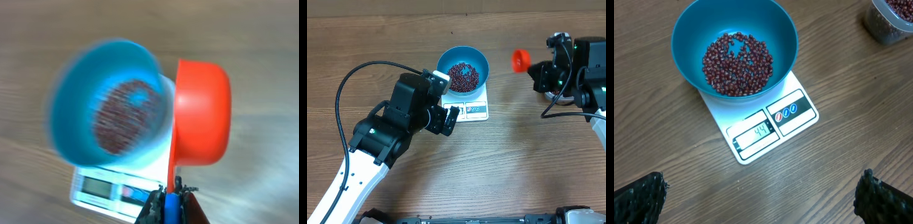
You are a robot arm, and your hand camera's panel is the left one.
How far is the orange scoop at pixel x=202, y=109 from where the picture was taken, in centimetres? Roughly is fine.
11 centimetres

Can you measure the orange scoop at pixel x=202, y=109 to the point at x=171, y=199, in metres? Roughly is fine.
0.05 metres

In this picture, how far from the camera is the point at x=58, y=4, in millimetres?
609 millimetres

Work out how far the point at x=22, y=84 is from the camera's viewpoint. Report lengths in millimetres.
566 millimetres

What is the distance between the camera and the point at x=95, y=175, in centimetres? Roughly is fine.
37 centimetres

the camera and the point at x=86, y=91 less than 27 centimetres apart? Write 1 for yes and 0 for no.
0

